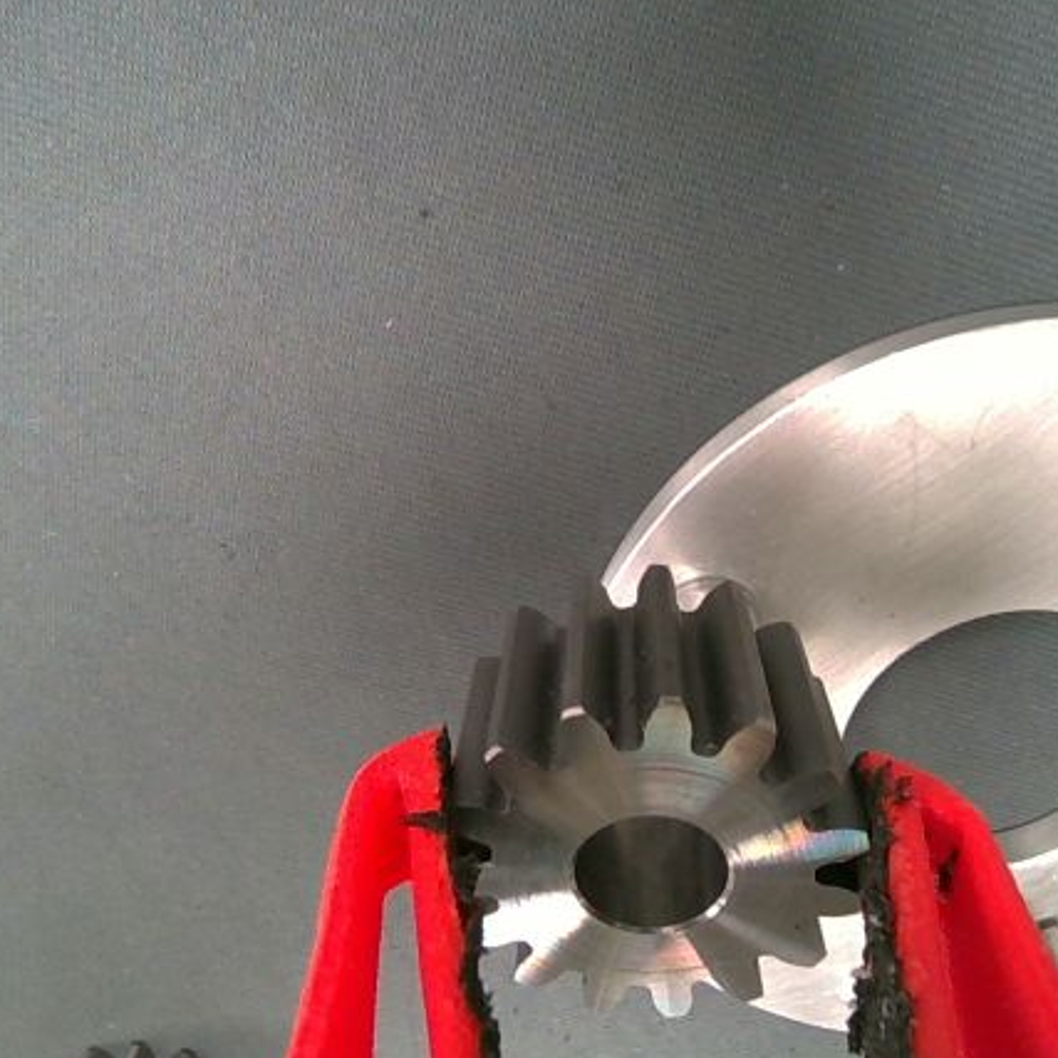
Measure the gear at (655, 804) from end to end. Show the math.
Real size ≈ 3.8 cm
Endpoints: (609, 600), (696, 982)
Apparent size = sqrt((696 - 609)^2 + (982 - 600)^2) = 392 px
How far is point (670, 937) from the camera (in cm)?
9.2
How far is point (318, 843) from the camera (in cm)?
17.9
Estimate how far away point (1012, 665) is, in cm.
15.9
